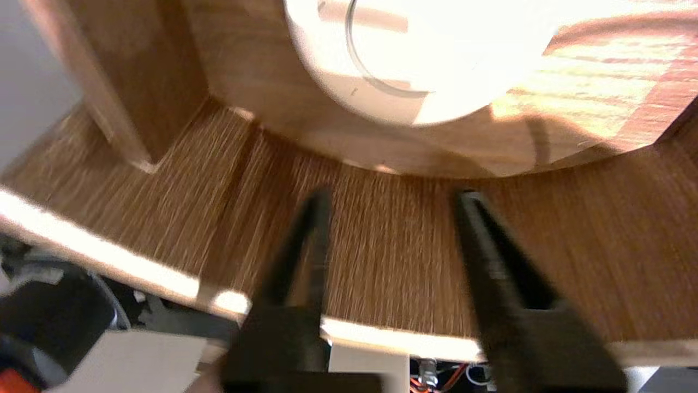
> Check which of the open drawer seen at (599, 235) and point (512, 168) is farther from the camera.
point (512, 168)
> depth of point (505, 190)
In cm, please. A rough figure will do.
21 cm
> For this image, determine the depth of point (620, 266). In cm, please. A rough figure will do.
16 cm
